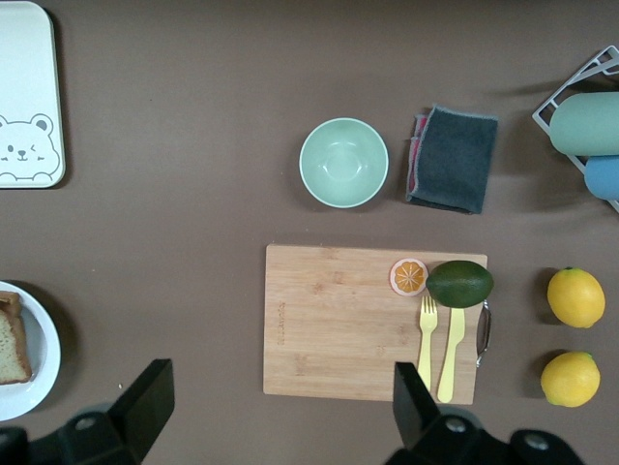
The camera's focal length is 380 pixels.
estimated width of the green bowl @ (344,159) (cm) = 12
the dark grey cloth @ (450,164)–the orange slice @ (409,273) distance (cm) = 17
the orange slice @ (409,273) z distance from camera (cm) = 56
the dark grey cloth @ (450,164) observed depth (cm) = 53
